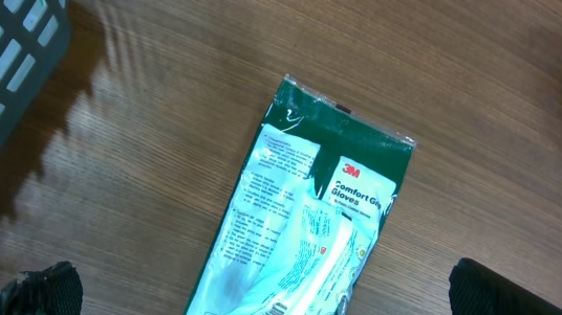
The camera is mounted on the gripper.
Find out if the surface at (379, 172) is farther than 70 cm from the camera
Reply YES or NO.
NO
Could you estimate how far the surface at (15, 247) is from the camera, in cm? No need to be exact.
25 cm
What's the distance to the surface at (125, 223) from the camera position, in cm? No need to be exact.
27 cm
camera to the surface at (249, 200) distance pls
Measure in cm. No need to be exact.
28 cm
